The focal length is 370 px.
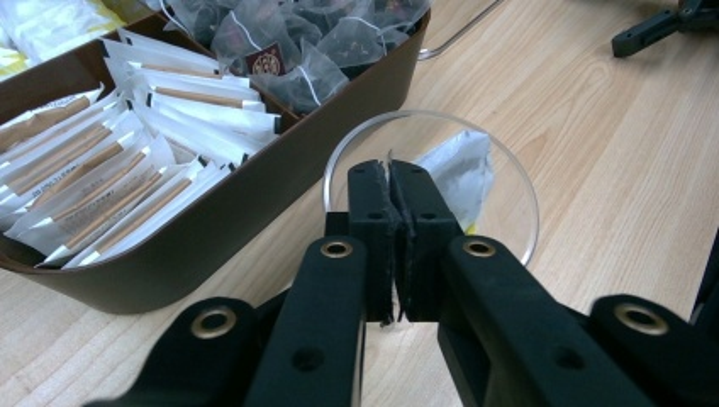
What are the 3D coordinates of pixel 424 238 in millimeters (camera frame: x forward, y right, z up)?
(85, 15, -8)

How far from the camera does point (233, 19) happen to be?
19.6cm

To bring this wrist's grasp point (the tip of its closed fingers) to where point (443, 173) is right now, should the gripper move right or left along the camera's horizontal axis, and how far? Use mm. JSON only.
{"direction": "right", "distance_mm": 22}

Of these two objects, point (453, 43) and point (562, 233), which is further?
point (453, 43)

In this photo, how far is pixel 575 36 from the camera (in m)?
0.333

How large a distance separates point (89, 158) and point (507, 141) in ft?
0.805

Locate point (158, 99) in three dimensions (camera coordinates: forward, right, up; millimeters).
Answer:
(180, -99, 51)

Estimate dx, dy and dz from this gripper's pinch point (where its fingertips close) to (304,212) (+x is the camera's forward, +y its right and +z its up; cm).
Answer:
(10.3, -4.2, -0.3)

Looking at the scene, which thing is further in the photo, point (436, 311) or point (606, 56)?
point (606, 56)

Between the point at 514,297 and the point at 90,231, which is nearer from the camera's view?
the point at 514,297

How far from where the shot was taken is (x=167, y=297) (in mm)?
174

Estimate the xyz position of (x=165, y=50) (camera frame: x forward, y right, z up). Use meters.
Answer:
(0.195, -0.103, 0.082)

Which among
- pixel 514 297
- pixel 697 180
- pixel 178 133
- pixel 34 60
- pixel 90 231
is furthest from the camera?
pixel 697 180

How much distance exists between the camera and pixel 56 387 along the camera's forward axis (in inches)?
6.34

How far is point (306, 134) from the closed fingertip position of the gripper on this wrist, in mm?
81

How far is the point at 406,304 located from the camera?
3.58 inches

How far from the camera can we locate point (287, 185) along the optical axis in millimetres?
195

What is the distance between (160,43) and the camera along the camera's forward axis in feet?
0.642

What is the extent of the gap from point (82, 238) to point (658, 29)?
41.0 centimetres

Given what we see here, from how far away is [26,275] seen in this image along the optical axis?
0.423 feet

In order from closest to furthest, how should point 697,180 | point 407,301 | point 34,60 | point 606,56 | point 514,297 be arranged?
point 514,297 → point 407,301 → point 34,60 → point 697,180 → point 606,56

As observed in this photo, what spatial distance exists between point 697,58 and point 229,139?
415 mm

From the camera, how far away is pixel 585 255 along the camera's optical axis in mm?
220

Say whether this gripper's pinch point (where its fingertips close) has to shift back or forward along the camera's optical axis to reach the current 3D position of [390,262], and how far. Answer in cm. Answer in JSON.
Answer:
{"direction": "back", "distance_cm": 2.3}

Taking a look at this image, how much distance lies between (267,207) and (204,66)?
0.266 feet

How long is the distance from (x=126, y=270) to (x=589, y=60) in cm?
37.1

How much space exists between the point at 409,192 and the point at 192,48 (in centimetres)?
16.8
